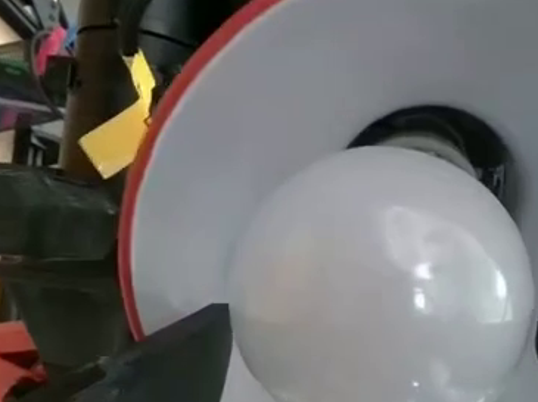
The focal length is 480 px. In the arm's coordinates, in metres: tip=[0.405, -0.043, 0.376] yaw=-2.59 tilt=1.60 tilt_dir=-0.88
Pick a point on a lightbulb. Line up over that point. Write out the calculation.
Lightbulb: at (382, 287)
Going straight down, the gripper lands at: (386, 327)
Error right in the picture ≈ -0.015 m
Error up in the picture ≈ -0.014 m (measured in the arm's xy plane; from this camera angle, the point appears above the landing spot)
Picture right, in the arm's axes = (cos(yaw), sin(yaw)) = (cos(-2.59), sin(-2.59)) = (-0.852, -0.524)
Picture up, in the arm's axes = (-sin(yaw), cos(yaw)) = (0.524, -0.852)
Move = error right × picture right + error up × picture up = -0.015 × (-0.852, -0.524) + (-0.014) × (0.524, -0.852) = (0.005, 0.020) m
New position = tip + move = (0.405, -0.043) + (0.005, 0.020) = (0.410, -0.023) m
Length of the move = √(0.005² + 0.020²) = 0.021 m
Lined up before the move (within 0.02 m)? 0.021 ≥ 0.02, so no
